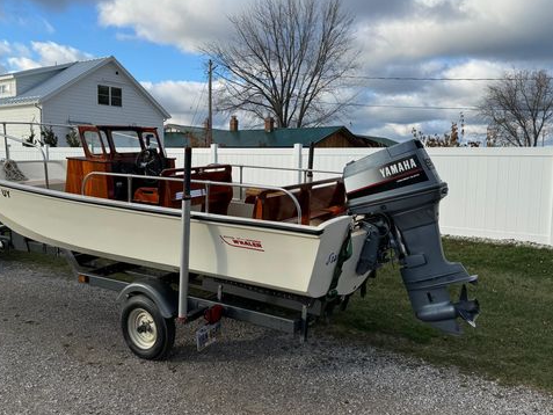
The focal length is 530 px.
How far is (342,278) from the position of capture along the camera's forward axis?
13.2ft

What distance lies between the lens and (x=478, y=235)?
29.5 ft

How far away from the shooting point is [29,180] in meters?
6.78

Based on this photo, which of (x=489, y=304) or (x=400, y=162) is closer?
(x=400, y=162)

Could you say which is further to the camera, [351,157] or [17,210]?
[351,157]

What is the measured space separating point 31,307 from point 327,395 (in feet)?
11.4

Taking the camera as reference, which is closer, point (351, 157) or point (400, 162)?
point (400, 162)

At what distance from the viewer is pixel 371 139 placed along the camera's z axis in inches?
1467

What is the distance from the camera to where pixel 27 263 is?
7.49 m

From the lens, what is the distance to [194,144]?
917 inches

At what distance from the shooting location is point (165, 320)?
4192 millimetres

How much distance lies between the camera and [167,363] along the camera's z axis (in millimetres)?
4327

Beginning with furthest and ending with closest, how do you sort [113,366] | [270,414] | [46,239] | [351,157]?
[351,157]
[46,239]
[113,366]
[270,414]

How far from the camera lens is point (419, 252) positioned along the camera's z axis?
12.7 feet

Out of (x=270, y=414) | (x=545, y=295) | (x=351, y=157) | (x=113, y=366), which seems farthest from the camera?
(x=351, y=157)

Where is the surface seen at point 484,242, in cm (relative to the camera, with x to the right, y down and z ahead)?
(339, 58, 876)

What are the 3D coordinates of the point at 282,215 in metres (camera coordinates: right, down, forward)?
(0.05, 0.06, 4.32)

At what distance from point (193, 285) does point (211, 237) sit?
964 mm

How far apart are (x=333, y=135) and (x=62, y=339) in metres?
26.0

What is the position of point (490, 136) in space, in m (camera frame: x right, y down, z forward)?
(8.10, -2.70, 20.19)

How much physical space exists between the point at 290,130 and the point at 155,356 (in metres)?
26.1

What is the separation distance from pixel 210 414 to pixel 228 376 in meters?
0.61

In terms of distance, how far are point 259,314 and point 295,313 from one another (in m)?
1.41
